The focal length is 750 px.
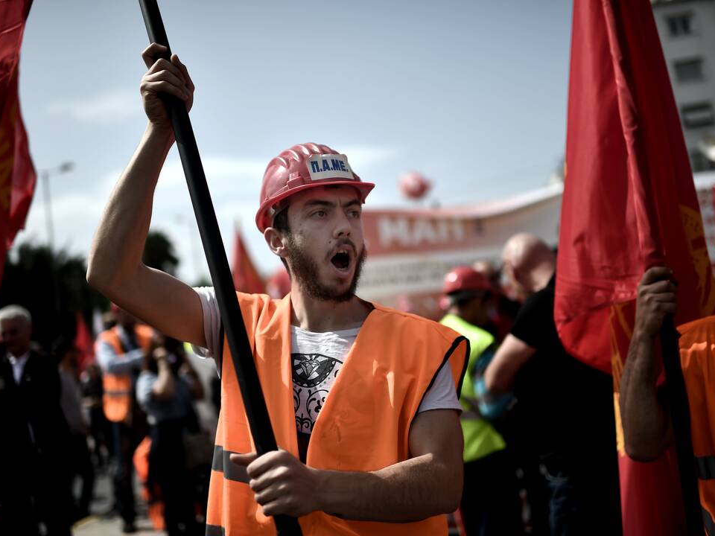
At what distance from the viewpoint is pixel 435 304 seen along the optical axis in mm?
14669

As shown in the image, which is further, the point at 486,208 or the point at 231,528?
the point at 486,208

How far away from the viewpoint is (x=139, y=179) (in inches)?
80.7

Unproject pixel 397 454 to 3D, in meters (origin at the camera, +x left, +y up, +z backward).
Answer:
(-0.11, -0.51, -2.06)

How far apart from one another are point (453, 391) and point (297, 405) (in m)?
0.45

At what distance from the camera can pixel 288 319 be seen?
234 cm

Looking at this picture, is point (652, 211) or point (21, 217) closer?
point (652, 211)

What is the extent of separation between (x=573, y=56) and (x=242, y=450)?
1.97 m

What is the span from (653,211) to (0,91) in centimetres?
255

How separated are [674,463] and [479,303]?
2.58 meters

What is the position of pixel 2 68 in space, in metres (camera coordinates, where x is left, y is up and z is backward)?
(1.43, 0.81, -2.99)

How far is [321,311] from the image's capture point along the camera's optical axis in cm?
239

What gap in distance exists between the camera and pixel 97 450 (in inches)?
543

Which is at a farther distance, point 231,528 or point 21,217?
point 21,217

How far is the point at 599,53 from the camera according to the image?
287cm

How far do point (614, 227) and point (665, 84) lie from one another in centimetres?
59

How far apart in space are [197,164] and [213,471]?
977mm

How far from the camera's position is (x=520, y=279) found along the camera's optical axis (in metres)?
4.65

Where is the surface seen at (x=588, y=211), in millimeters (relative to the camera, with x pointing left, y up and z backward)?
(-894, 218, -2910)

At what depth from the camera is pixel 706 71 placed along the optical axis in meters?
46.4

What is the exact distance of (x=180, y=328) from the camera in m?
2.27

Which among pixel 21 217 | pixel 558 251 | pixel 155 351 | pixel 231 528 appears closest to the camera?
pixel 231 528

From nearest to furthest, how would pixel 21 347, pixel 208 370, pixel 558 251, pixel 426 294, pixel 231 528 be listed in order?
pixel 231 528 < pixel 558 251 < pixel 21 347 < pixel 208 370 < pixel 426 294
